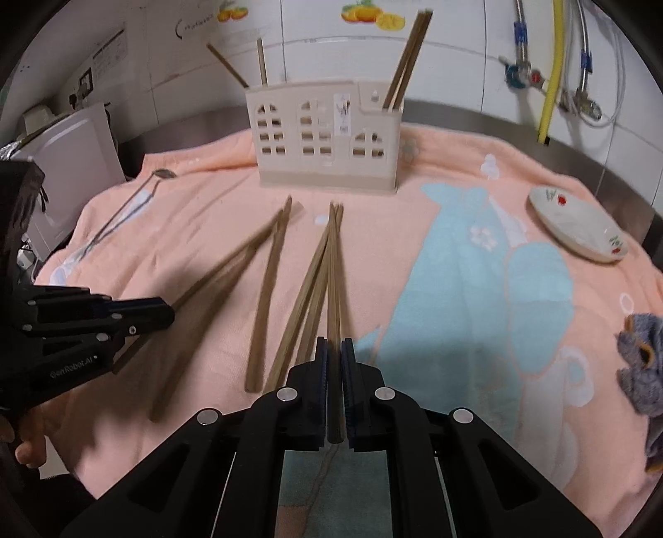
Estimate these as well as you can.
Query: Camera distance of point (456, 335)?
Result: Point (456, 335) sits 153mm from the camera.
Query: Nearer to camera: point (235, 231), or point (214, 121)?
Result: Measured from the camera, the closer of point (235, 231) and point (214, 121) is point (235, 231).
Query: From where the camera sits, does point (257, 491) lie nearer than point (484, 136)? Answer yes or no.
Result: yes
